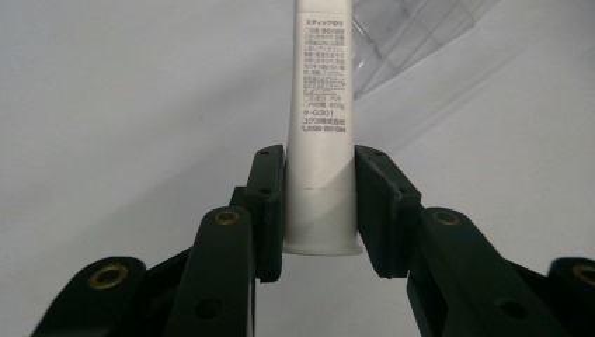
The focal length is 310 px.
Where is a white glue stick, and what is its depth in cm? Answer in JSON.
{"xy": [322, 132], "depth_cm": 9.7}
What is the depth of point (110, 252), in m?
0.161
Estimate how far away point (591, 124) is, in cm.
22.0
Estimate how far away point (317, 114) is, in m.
0.097
